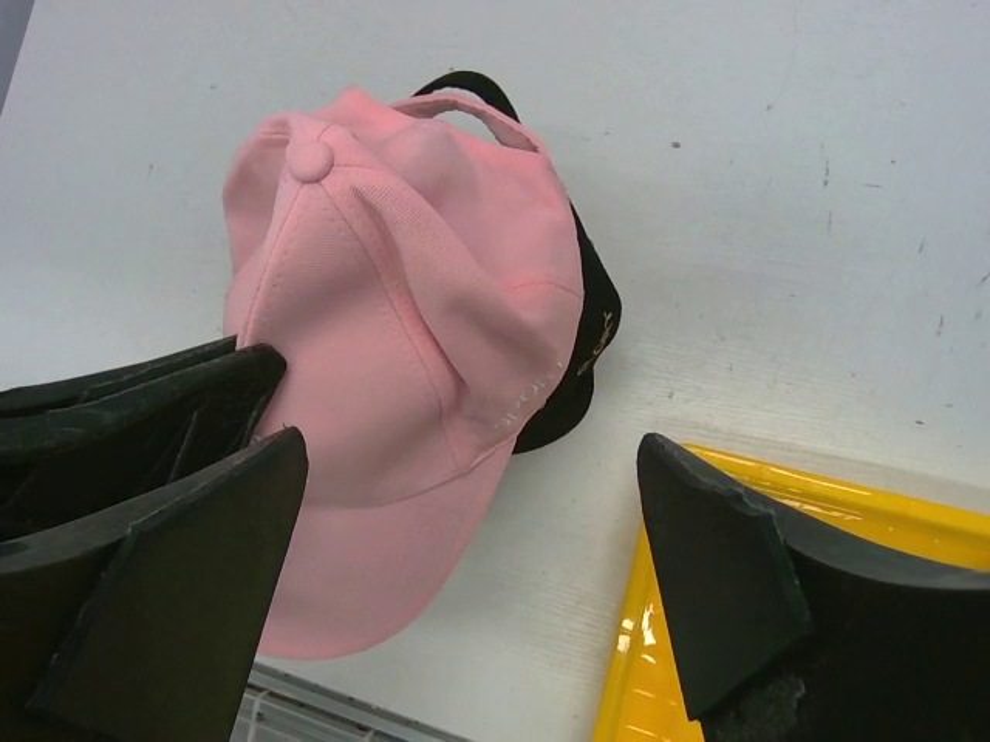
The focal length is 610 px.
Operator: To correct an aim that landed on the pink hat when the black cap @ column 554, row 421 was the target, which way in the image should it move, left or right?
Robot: Right
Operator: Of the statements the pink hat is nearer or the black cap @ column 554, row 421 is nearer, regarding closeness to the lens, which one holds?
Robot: The pink hat is nearer
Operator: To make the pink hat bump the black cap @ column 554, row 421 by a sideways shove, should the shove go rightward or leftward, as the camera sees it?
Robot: Rightward
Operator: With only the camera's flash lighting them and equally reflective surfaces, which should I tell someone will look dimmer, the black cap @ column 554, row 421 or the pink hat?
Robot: The black cap
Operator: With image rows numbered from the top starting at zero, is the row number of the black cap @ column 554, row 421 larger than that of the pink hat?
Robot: Yes
